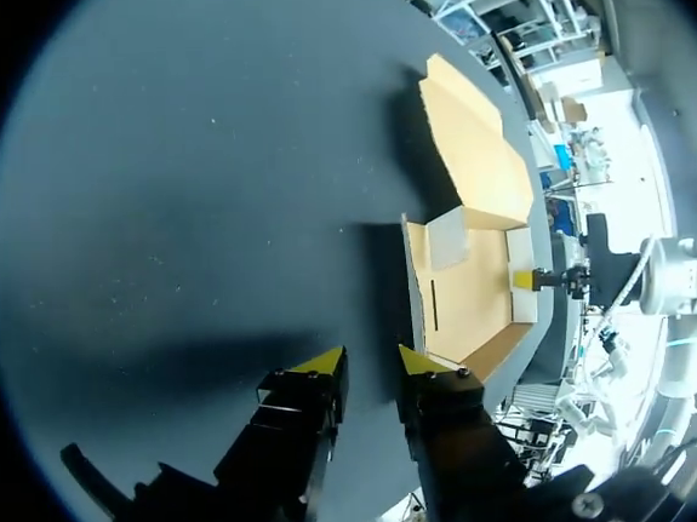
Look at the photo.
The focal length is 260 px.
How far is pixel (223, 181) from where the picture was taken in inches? About 4.7 inches.
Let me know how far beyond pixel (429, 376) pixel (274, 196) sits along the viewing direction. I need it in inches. About 2.2 inches.
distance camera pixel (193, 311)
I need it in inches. About 4.2 inches.
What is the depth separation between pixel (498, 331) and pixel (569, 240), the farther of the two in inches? About 26.6 inches.
